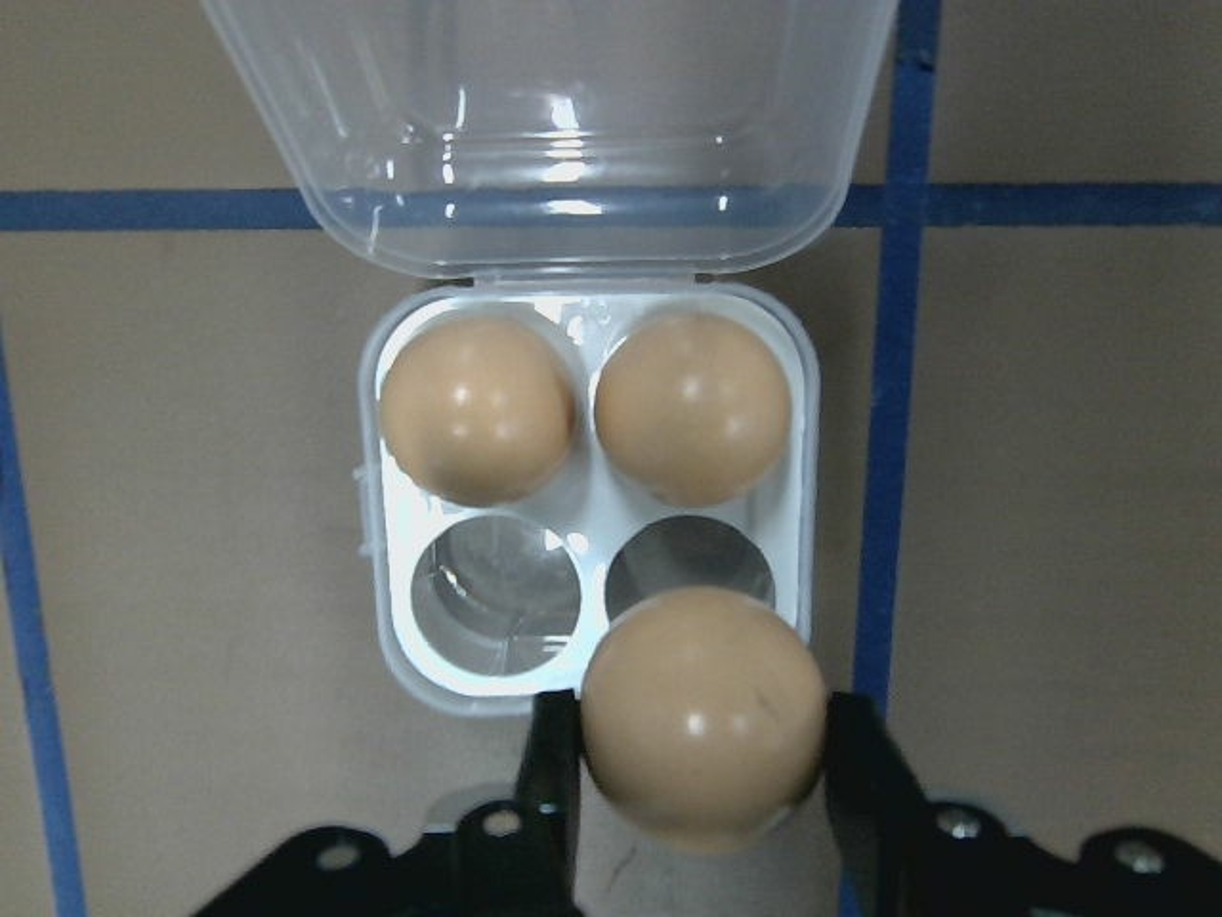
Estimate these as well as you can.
the tan egg at (694,392) width (real) (mm) ... 39
the brown egg at (701,692) breadth (mm) ... 40
dist the tan egg at (694,392) to the brown egg at (701,692) (mm) ... 59
